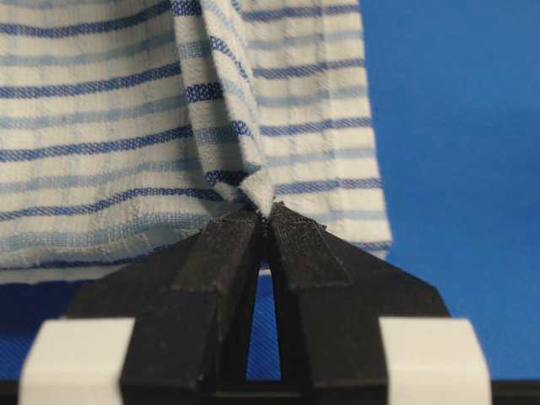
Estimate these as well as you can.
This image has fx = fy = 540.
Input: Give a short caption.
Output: Gripper pinching a striped cloth
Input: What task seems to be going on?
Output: Gripping or folding a cloth
Input: Range to the blue towel @ 110,127? Round it. Spell it out.
Output: Eighteen centimetres.
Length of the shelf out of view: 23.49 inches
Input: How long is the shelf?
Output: The shelf is 23.49 inches long.
Input: depth check: the spot at 261,251 vs the spot at 533,212, which is farther
Output: The spot at 533,212.
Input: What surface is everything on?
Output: Everything is on a plain blue surface.
